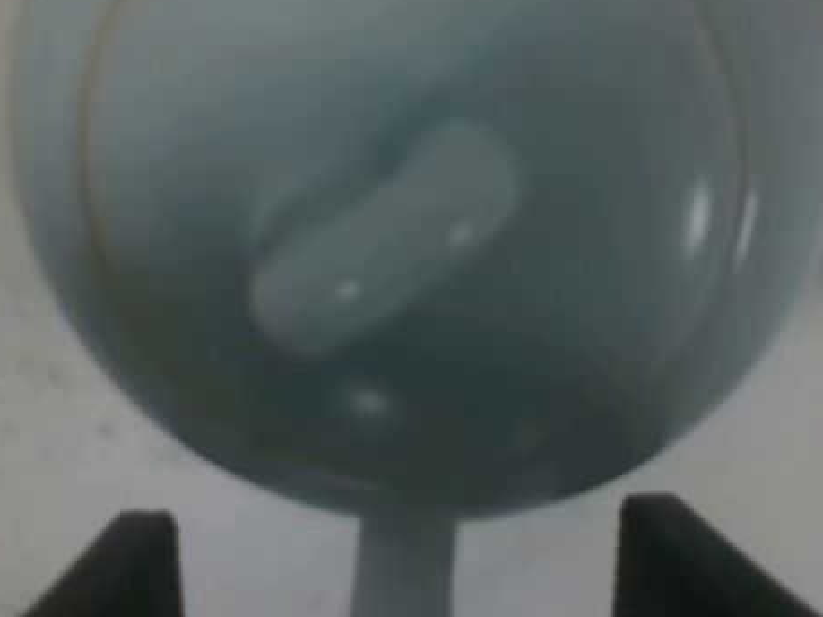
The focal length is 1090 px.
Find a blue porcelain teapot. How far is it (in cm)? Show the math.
Position in the image: (422, 187)
Endpoints: (49, 274), (805, 274)
Apparent size = 805 - 49 = 756 px
Physical size ≈ 10.9 cm
Distance from the camera = focal length × physical size / apparent size = 1090 × 10.9 / 756 = 15.7 cm
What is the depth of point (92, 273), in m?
0.164
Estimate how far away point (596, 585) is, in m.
0.174
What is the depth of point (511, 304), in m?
0.156
